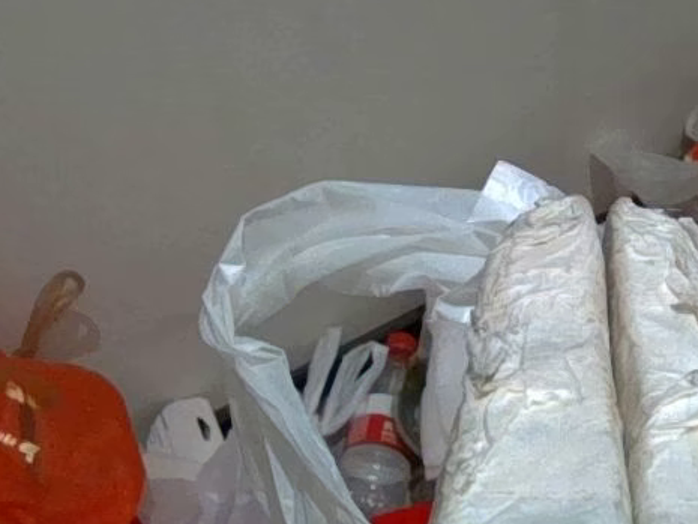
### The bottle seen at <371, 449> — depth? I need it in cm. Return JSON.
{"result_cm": 87.4}

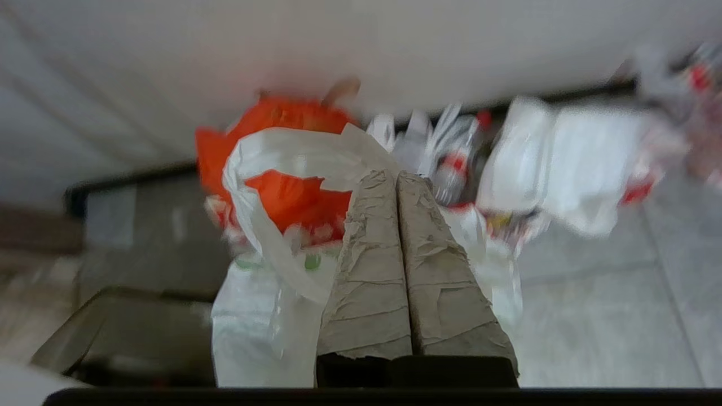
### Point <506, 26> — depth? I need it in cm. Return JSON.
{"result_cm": 53.4}

